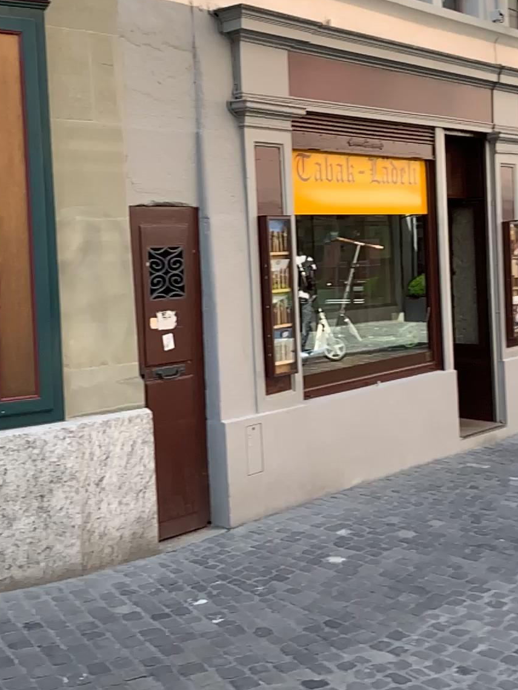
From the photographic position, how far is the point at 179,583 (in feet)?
15.8

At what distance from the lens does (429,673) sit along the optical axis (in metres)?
3.80

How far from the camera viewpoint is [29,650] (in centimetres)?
406

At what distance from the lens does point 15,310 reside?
483 cm

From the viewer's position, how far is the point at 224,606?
450cm
